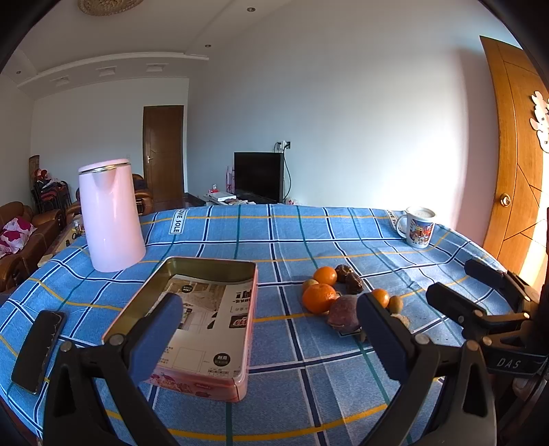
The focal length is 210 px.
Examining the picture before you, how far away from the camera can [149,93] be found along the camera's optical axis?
117.83 inches

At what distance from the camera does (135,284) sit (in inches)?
11.95

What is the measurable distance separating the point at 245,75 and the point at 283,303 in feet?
8.802

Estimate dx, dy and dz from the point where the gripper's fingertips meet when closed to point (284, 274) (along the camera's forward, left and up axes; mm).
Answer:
(233, -27, -34)

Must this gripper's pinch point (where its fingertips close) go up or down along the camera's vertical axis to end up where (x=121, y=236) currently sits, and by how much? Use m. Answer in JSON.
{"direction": "up", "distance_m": 0.031}

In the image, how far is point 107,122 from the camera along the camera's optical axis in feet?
8.736

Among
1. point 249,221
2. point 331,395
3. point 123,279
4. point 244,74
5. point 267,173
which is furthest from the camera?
point 244,74

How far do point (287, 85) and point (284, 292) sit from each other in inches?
77.19

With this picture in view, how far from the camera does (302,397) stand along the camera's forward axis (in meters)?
0.154

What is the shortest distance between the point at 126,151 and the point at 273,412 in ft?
14.642

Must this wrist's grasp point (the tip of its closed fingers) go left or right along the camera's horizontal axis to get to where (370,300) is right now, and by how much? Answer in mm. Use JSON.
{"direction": "right", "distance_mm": 52}

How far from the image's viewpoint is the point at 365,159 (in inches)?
49.62

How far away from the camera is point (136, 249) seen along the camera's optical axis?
37.6 cm

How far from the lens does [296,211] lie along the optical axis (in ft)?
1.807

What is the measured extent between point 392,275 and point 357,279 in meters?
0.113

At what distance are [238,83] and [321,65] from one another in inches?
51.75

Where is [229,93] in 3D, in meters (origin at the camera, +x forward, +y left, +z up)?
(2.334, 0.526, 1.901)

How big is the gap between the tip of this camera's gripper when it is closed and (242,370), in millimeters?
82

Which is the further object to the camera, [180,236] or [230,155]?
[230,155]

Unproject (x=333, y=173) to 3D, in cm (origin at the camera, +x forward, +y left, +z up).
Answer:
(149.4, -49.0, 46.6)

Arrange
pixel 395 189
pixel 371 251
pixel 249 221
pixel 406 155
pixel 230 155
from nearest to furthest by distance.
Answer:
1. pixel 371 251
2. pixel 249 221
3. pixel 406 155
4. pixel 395 189
5. pixel 230 155

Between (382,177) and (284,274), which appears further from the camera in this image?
(382,177)

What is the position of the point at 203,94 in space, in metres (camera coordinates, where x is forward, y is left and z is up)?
(2.961, 1.137, 2.457)

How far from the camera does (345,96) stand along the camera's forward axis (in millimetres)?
1212

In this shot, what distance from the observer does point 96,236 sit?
0.305m

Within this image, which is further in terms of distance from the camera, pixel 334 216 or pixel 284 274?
pixel 334 216

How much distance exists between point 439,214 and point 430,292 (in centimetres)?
122.5
